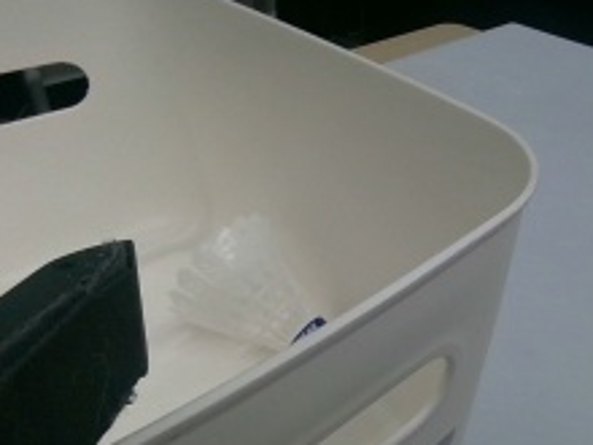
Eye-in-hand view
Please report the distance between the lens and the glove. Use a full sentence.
No glove in view, so I can't say.
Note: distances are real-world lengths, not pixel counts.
Judging from the image, how far is the point at x=300, y=241 from the point at x=349, y=111? Use a full sentence.
The segment joining the point at x=300, y=241 and the point at x=349, y=111 has a length of 85 mm.
I want to know how far the white feathered shuttlecock is from the camera. Use a full sentence.
The white feathered shuttlecock has a depth from the camera of 279 mm.
